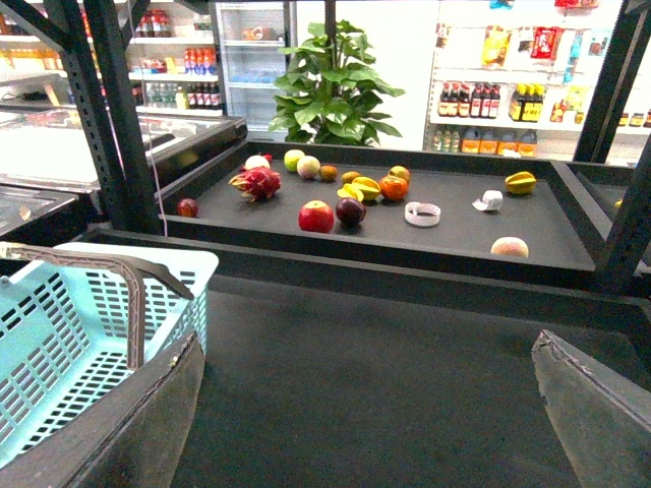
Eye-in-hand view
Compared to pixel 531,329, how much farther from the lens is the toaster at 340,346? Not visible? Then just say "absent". absent
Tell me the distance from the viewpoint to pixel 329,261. about 0.827 m
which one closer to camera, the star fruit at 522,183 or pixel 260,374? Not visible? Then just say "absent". pixel 260,374
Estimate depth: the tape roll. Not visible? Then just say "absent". about 1.113 m
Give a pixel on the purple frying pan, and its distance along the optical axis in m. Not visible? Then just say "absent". absent
